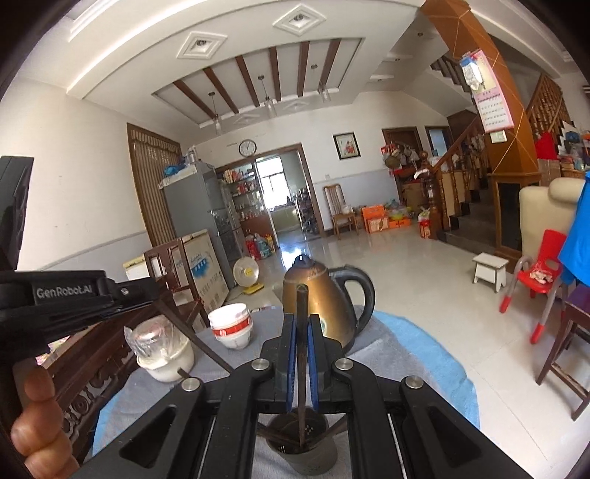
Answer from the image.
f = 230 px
Euclidean distance the surface at 391,218 to the surface at 285,268 = 2.22 metres.
the grey utensil holder z-depth = 0.19 metres.
depth of the surface at 269,199 = 4.77 metres.
